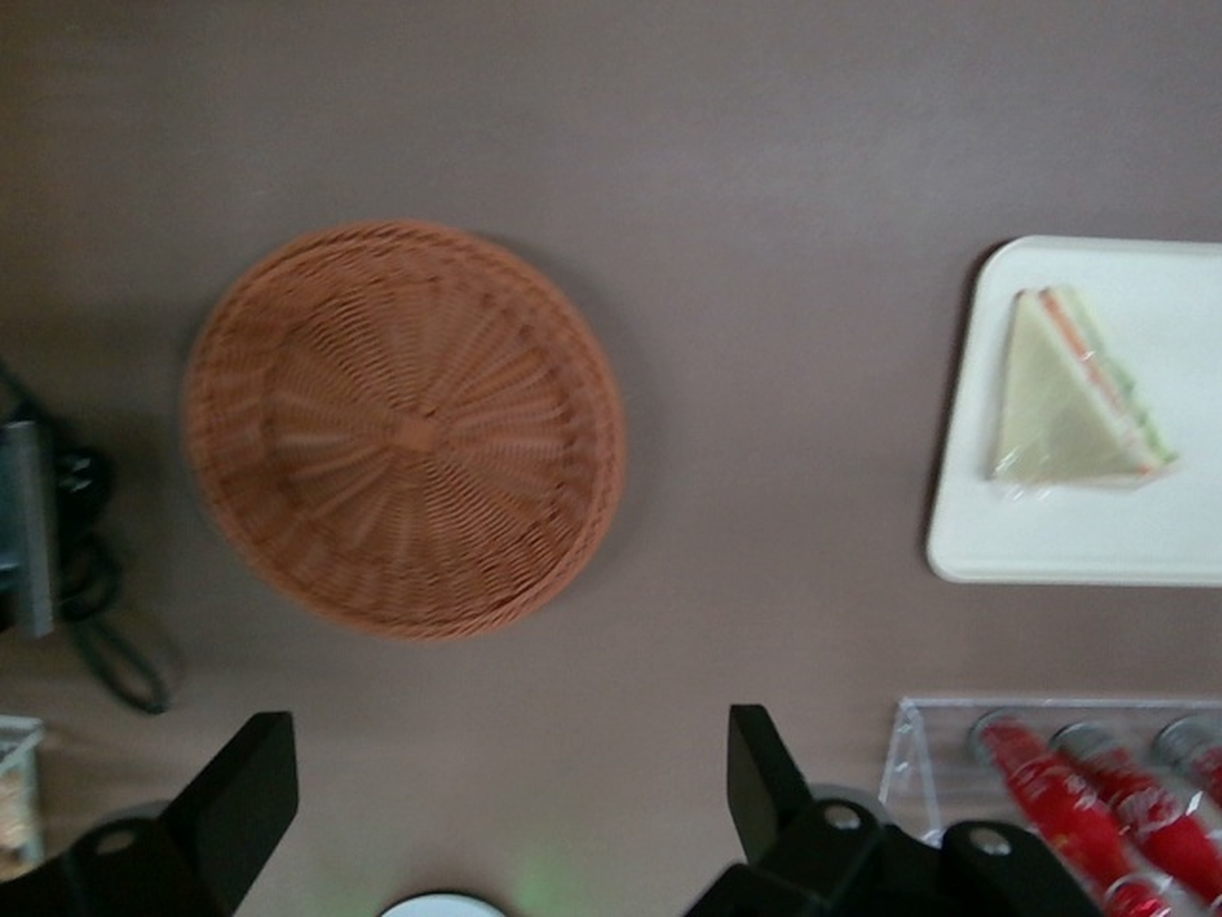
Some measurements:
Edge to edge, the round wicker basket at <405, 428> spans 11.7 in.
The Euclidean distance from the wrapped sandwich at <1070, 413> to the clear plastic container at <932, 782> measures 13.6 in.
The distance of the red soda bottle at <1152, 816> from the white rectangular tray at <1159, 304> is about 14.7 in.
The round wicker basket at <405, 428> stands 2.0 in high.
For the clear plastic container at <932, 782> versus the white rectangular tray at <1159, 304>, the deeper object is the clear plastic container.
